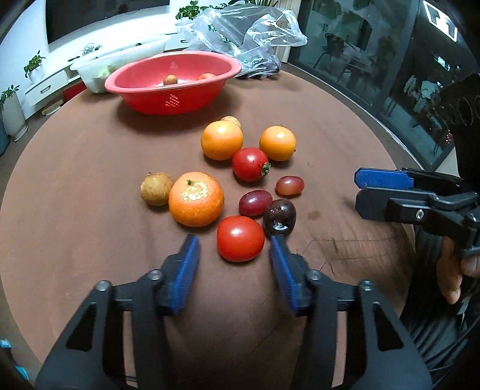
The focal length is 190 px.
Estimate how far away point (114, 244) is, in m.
0.119
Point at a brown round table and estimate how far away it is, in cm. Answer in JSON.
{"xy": [75, 180], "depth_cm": 14.7}
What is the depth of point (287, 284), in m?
0.078
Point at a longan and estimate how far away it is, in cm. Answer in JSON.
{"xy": [156, 188], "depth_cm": 12.8}
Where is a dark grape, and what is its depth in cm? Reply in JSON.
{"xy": [280, 217], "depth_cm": 12.5}
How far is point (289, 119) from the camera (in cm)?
24.5
